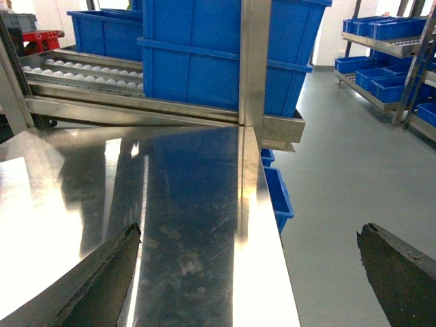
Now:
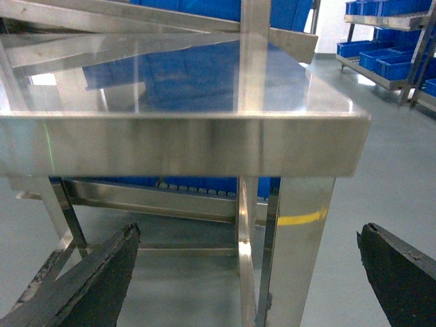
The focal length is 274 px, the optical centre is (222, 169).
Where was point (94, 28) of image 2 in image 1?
[113, 120]
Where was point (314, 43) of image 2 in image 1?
[301, 127]
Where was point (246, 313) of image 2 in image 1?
out of view
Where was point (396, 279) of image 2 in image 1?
on the gripper
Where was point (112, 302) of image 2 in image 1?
on the gripper
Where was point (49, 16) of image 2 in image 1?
[76, 111]
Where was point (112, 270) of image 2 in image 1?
on the gripper
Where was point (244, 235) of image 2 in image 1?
hidden
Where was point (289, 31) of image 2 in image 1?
[280, 119]
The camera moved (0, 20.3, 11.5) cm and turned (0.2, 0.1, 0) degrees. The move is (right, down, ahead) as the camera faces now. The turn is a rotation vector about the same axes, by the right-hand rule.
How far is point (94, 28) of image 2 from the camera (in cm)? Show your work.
In image 1: (113, 120)
Lens distortion: small
With the camera's turn undone = (113, 120) rotated by (-0.2, -0.1, 0) degrees = (113, 121)
Disparity in y = 121 - 28 = 93 px
Pixels from centre = 121 - 169 = -48 px
Depth = (focal length · move down - pixels from centre · move ahead) / disparity = (274 · 20.3 - (-48) · 11.5) / 93 = (5562.2 - (-552)) / 93 = 6114.2 / 93 = 65.7 cm
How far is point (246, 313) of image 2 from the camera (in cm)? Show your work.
In image 1: out of view, so can't triangulate
Depth ≈ 68.7 cm
